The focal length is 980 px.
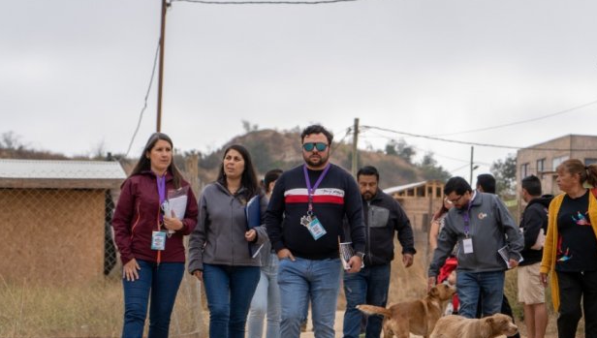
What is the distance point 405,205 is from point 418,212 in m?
0.74

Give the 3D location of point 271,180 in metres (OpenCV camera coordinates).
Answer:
(-0.28, 0.12, 10.32)

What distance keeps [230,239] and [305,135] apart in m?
1.08

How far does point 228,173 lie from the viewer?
802 centimetres

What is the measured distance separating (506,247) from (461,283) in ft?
1.89

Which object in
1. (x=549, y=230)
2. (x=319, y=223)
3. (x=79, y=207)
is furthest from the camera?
(x=79, y=207)

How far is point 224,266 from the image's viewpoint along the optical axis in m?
7.82

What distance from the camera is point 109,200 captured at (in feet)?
64.6

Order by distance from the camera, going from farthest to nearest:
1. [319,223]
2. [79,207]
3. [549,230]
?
[79,207] > [549,230] > [319,223]

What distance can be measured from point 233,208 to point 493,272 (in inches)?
126

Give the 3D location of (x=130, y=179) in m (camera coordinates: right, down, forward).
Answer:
(-1.34, 0.09, 7.81)

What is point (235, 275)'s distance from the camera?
788cm

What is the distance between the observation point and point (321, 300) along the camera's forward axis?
7374mm

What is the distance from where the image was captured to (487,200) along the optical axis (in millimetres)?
9914

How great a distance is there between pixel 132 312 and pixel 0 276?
966cm

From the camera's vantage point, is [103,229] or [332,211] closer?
[332,211]

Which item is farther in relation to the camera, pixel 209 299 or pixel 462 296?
pixel 462 296

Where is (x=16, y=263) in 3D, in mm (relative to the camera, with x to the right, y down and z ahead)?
(-5079, 1714, 17732)

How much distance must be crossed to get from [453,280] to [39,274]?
9380 mm

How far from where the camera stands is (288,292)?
7.35 meters

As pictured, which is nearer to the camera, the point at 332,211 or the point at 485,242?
the point at 332,211

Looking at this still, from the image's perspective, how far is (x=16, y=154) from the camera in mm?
55667

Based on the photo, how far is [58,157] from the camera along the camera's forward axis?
52.4 meters
